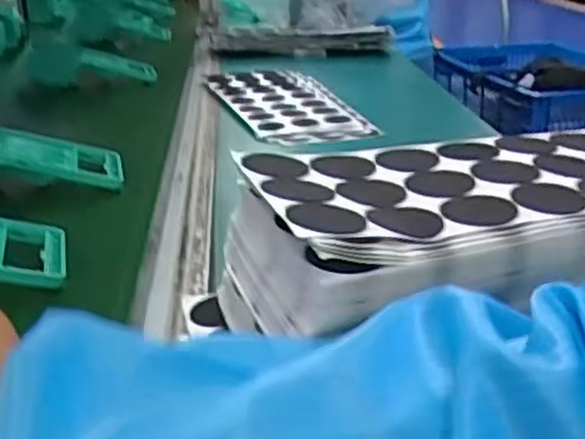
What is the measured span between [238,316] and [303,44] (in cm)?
89.5

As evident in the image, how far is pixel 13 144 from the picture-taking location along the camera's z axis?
2.204 feet

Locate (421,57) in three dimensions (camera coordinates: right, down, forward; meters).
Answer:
(0.403, -0.506, 2.330)

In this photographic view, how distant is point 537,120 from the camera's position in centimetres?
207.0

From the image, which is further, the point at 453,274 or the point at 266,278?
the point at 266,278

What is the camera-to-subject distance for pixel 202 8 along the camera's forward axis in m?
1.435

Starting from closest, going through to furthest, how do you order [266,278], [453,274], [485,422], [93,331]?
[485,422] < [93,331] < [453,274] < [266,278]

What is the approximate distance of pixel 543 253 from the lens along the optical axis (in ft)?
1.069

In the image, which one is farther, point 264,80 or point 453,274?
point 264,80

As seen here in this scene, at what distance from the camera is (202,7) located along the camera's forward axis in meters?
1.435

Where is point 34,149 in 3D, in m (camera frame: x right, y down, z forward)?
(-0.228, -0.061, 0.668)

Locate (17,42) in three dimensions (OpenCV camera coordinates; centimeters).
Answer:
(-44.9, -28.9, 123.7)

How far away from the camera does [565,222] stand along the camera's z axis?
12.97 inches

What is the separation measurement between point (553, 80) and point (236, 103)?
58.28 inches

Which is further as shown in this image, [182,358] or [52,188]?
[52,188]

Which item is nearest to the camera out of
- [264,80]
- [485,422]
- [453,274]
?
[485,422]

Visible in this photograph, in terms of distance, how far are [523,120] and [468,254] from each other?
1.877 metres

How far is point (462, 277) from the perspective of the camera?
316mm

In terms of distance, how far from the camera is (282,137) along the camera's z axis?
774 millimetres

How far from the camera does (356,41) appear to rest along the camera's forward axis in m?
1.231

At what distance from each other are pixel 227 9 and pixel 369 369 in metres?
1.350

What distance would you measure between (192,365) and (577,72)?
2.040m

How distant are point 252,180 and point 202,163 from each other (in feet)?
1.051
